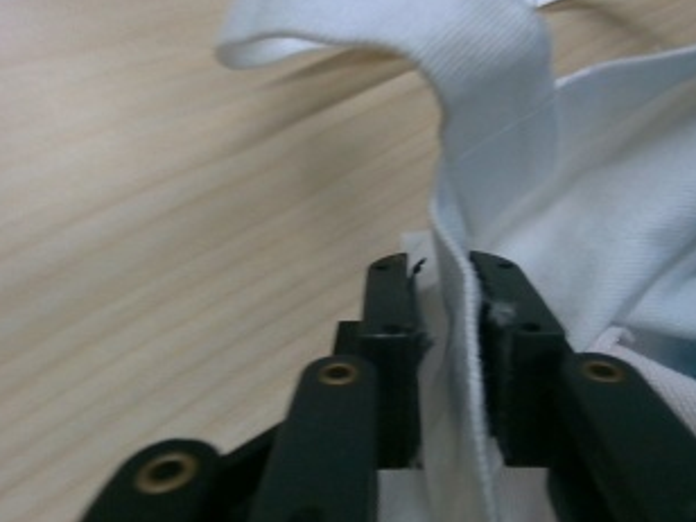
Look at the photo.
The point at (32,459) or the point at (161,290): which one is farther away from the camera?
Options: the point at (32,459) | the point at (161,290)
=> the point at (161,290)
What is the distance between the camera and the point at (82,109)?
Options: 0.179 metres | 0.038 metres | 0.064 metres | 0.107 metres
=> 0.179 metres
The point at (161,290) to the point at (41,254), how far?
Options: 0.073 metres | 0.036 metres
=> 0.036 metres
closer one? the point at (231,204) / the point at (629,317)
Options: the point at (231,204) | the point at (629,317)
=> the point at (629,317)
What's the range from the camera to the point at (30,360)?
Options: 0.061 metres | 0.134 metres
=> 0.134 metres
